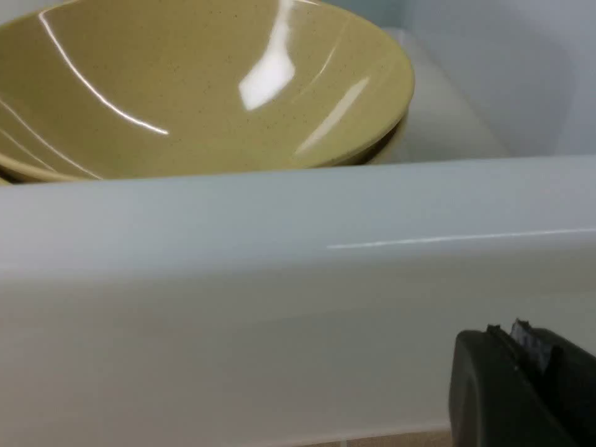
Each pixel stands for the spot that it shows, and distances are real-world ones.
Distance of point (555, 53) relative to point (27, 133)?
Straight line: 32.5cm.
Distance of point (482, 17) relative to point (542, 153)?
Straight line: 13.7cm.
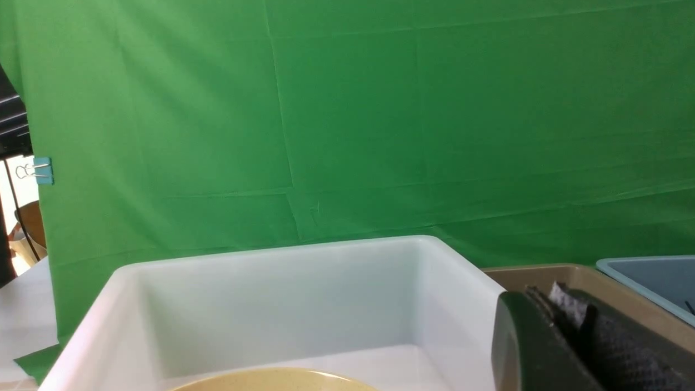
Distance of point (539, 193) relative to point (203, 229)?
Straight line: 46.7cm.
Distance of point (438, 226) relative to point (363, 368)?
Straight line: 21.6cm.
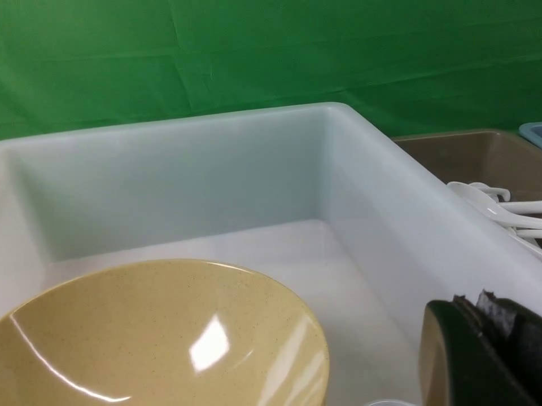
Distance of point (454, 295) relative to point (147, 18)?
Straight line: 42.5cm.
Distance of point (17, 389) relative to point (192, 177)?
Straight line: 31.0cm.
